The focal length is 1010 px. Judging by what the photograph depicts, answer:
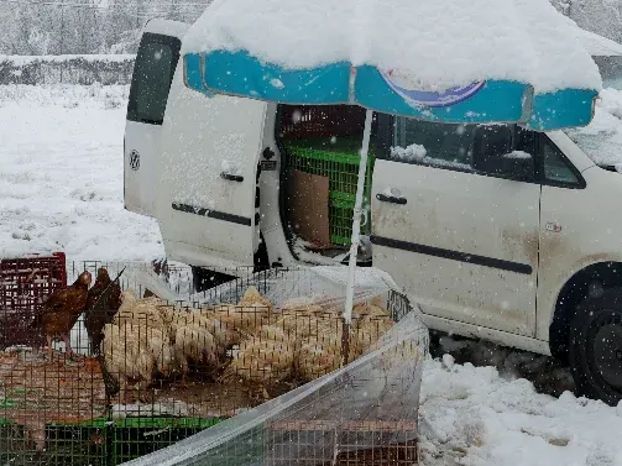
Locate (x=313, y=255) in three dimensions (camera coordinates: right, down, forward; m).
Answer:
(0.01, 0.14, 6.65)

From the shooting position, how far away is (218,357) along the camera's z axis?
451 centimetres

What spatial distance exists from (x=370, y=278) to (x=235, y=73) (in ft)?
4.87

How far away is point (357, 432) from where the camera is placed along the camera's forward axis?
14.3ft

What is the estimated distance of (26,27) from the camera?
5174 centimetres

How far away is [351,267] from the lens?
15.3 ft

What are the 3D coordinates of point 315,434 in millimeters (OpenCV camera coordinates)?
(17, 843, 4320)

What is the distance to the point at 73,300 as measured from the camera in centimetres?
508

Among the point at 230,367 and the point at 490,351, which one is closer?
the point at 230,367

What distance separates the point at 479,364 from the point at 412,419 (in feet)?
6.02

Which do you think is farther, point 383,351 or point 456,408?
point 456,408

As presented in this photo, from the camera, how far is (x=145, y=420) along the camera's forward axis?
4.37 meters

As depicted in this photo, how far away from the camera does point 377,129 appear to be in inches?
243

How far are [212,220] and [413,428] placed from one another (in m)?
2.74

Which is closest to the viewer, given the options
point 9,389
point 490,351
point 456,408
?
point 9,389

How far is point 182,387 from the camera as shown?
4472 millimetres

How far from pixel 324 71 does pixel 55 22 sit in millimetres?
50472

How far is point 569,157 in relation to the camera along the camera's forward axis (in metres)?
5.39

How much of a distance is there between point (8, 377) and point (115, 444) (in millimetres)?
543

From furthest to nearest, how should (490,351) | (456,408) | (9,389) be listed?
(490,351)
(456,408)
(9,389)

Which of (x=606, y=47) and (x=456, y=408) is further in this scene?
(x=606, y=47)

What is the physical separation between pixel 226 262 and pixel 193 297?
1651 millimetres

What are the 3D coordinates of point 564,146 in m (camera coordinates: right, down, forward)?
(1.33, -0.46, 5.44)
